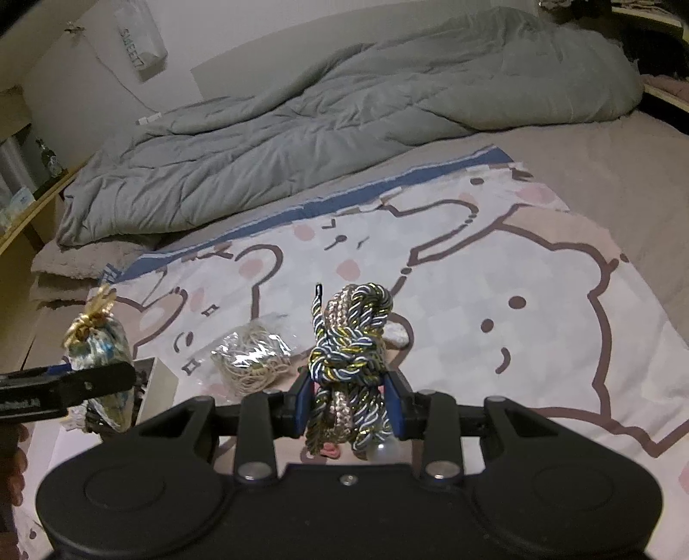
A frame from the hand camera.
[request] How far away does the surface at (174, 140) sit from the point where this was shot?
A) 30.6 inches B) 16.6 inches
[reply] A
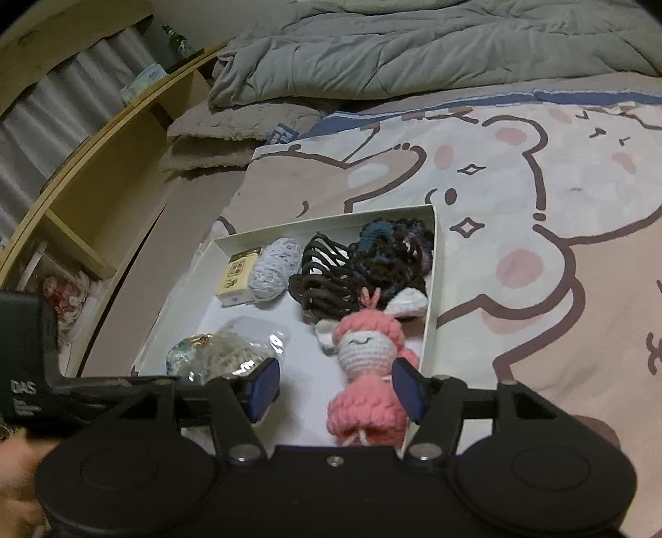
[request] How far away does the surface at (479, 80) sit from the point where this was shot?
A) 18.9 inches B) 33.9 inches C) 60.9 inches D) 109.5 inches
[reply] A
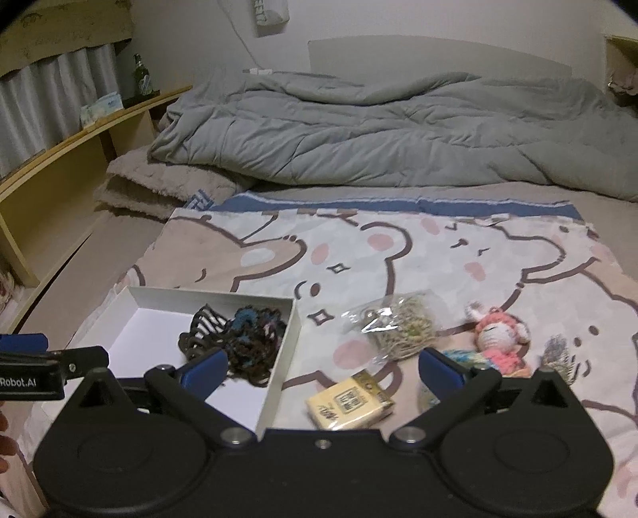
[request] How far away does the surface at (430, 217) sit from the point where this was shot?
A) 20.6 inches B) 11.4 inches C) 6.3 inches
[reply] A
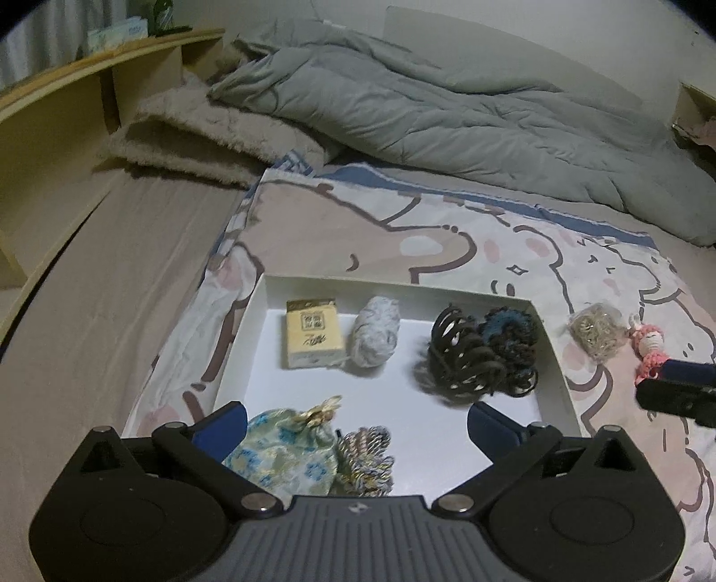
[request] How far away does the surface at (222, 294) sit from the point where this was shot?
A) 36.5 inches B) 14.0 inches C) 22.6 inches D) 8.7 inches
[reply] B
